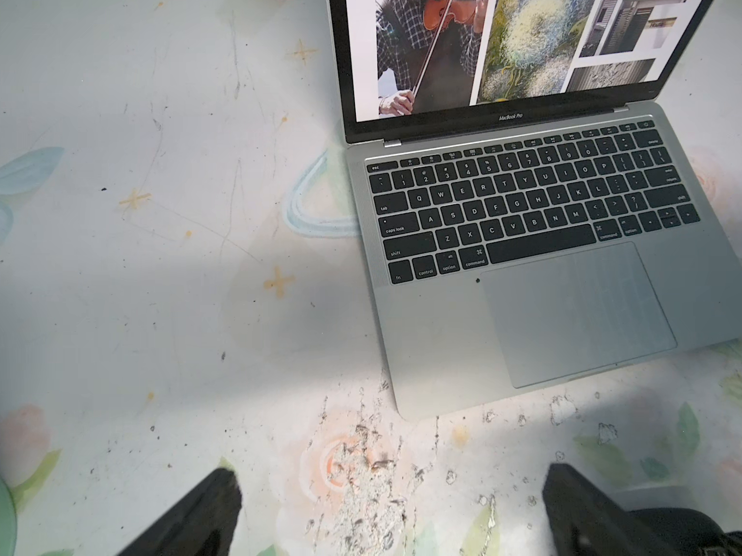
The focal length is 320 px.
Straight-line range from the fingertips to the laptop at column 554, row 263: 22.5 cm.
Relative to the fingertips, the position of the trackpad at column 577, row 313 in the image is higher.
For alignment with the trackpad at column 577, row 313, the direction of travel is right.
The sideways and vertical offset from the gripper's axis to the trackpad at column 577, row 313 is 14.5 cm right and 4.5 cm down.
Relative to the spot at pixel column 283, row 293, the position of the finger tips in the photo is lower.
